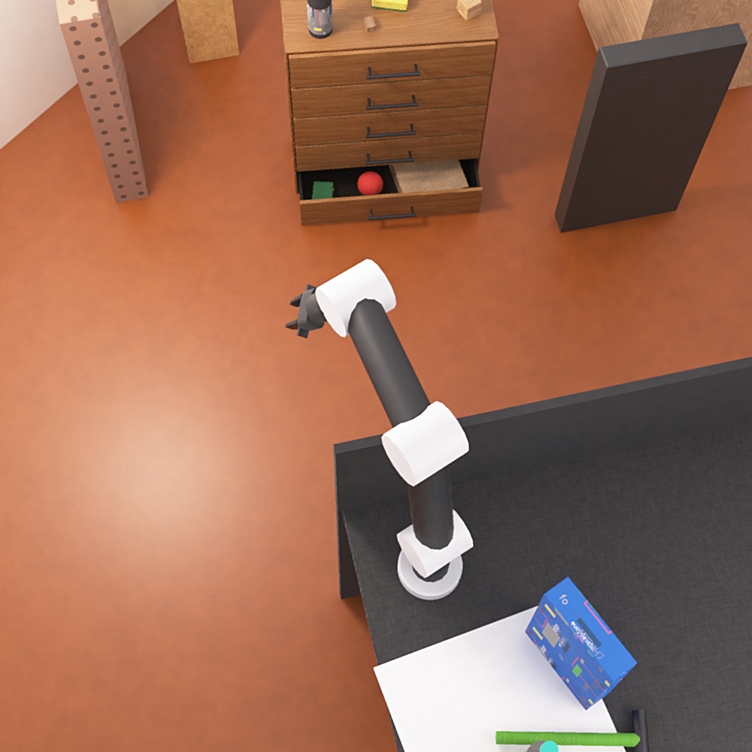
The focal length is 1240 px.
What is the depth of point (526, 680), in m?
2.43
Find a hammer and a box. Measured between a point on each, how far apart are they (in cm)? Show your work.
Hammer: pixel (584, 738), depth ≈ 236.0 cm
Box: pixel (578, 644), depth ≈ 220.6 cm
Difference across the image ≈ 21.6 cm
Depth difference = 236.0 − 220.6 = 15.4 cm
Distance = √(difference across the image² + depth difference²) = √(21.6² + 15.4²) = 26.5 cm
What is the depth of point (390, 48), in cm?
318.1
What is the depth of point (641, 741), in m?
2.36
